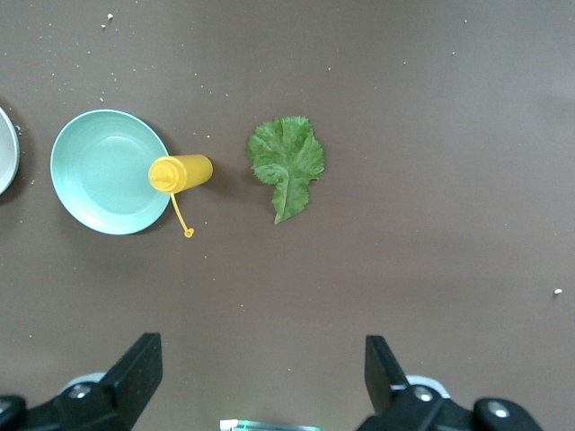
With a horizontal ruler's zero at the left edge of the photo, which has the smaller reading, the lettuce leaf at (284, 152) or the yellow squeeze bottle at (172, 174)? the yellow squeeze bottle
Which image direction, left or right, takes a centred tool toward the yellow squeeze bottle at (172, 174)? left
